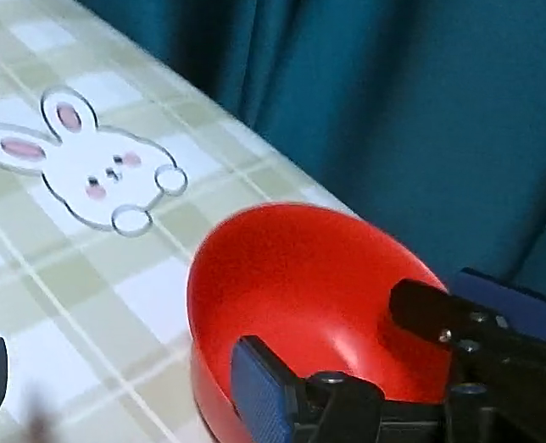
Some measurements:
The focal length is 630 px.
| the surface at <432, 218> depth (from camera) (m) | 0.496 |
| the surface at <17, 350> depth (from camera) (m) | 0.208 |
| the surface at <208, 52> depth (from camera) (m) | 0.510 |
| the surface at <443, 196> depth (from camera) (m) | 0.489 |
